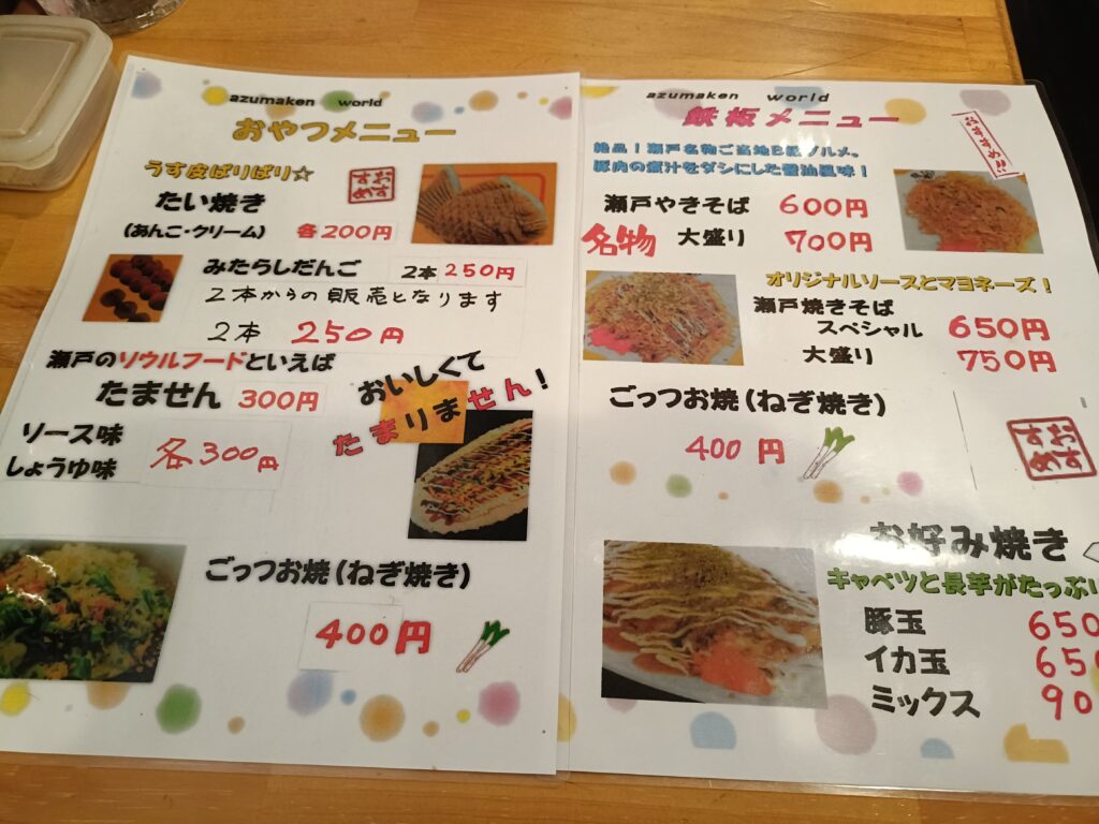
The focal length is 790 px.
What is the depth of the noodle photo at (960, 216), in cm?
33.5
